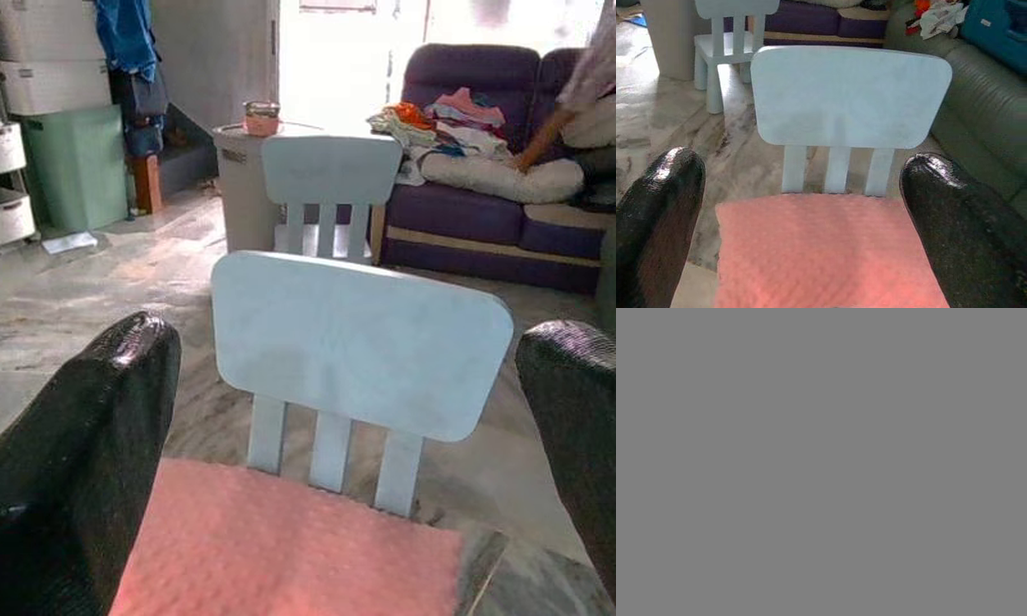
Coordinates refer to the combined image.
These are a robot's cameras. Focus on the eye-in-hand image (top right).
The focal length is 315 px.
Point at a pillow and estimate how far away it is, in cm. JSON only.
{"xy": [831, 256], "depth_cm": 52.8}
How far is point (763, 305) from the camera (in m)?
0.49
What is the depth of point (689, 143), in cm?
128.8
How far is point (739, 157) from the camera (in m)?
1.24
